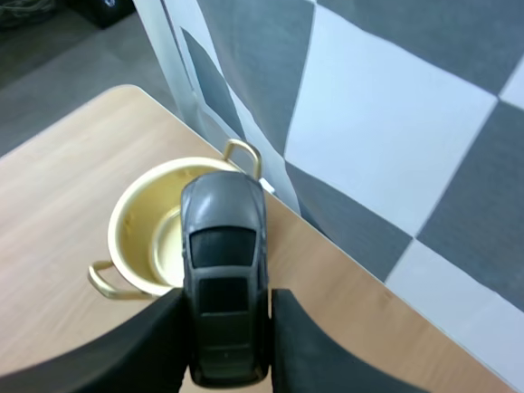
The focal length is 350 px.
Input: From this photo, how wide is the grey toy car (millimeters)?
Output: 25mm
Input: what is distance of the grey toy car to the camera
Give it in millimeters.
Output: 104mm
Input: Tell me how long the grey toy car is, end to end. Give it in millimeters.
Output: 67mm
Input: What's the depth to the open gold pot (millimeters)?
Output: 412mm
